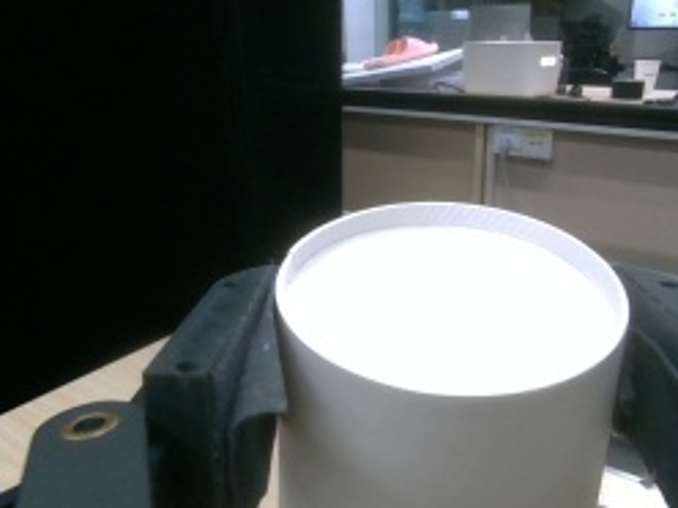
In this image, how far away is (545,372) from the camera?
0.243 ft

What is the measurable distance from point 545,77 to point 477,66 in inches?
7.75

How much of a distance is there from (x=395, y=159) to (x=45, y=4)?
3.327 feet

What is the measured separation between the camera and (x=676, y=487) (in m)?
0.075

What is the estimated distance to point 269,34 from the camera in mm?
1334

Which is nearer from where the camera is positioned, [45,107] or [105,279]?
[45,107]

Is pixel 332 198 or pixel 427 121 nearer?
pixel 332 198

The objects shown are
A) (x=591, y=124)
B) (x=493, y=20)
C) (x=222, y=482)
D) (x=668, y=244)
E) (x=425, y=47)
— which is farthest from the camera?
(x=493, y=20)

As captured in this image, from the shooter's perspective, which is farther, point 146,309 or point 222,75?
point 146,309

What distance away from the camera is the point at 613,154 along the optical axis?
56.30 inches

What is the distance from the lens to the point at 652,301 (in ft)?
0.275

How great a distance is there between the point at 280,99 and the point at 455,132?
56.1 centimetres

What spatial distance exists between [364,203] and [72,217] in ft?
3.110

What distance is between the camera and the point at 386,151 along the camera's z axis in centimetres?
188.6

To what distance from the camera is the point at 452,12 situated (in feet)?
15.005

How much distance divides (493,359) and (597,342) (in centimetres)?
1.5

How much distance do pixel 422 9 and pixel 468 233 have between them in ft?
16.541

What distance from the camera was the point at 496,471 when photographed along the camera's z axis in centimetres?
7.4

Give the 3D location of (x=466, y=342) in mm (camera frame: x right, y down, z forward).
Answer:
(18, 12, 80)

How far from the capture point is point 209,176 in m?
1.492

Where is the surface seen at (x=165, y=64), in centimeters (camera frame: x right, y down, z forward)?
(-39.1, -43.2, 139.8)

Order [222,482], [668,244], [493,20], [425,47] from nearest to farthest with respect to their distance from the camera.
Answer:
[222,482], [668,244], [425,47], [493,20]

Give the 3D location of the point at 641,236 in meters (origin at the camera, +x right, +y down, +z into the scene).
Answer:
(0.765, -0.045, 1.443)
